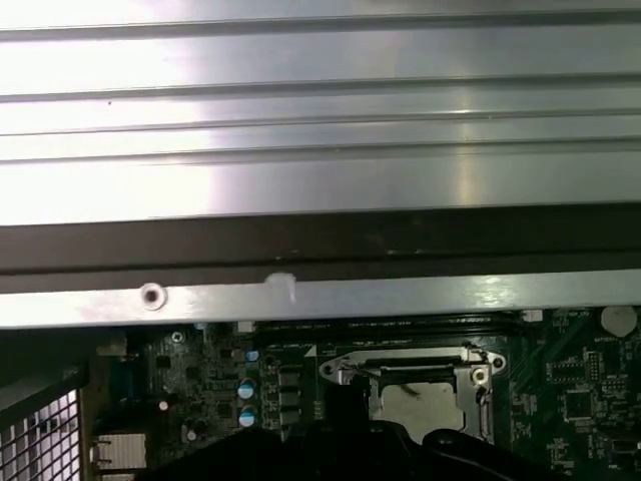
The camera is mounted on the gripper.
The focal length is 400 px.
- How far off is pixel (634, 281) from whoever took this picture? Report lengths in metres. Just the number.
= 0.07
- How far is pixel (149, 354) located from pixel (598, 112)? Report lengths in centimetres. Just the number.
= 30
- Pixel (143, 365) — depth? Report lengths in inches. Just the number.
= 9
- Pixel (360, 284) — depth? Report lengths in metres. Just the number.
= 0.07
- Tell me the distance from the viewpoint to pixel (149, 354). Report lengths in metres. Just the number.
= 0.22
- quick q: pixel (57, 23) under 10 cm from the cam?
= no
